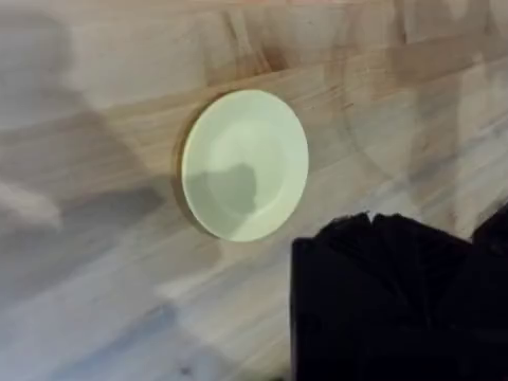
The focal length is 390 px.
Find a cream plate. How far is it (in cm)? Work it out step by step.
Location: (245, 153)
Edges: (244, 91), (244, 240)
Size in pixels = 240 - 91 = 149 px
Physical size: about 11.4 cm
Distance = focal length * physical size / size in pixels = 390 * 11.4 / 149 = 29.8 cm
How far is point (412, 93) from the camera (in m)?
0.42
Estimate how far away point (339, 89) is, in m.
0.35
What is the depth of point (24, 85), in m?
0.20
